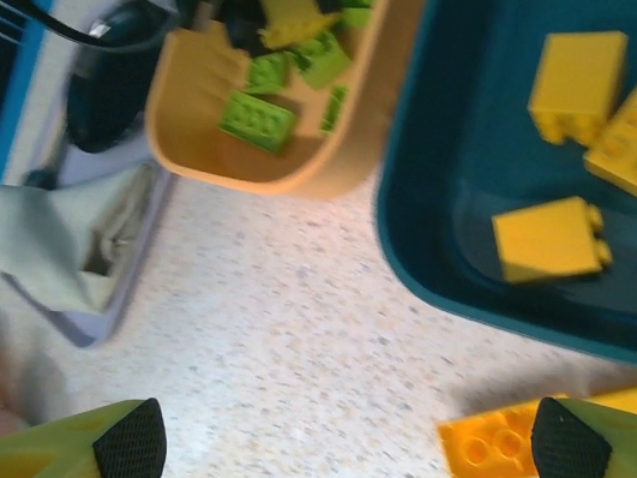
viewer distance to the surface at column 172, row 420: 13.8 in.
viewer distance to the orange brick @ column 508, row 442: 8.2 in.
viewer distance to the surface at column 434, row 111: 9.4 in.
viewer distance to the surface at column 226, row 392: 12.9 in.
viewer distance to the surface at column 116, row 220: 14.9 in.
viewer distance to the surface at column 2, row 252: 17.4 in.
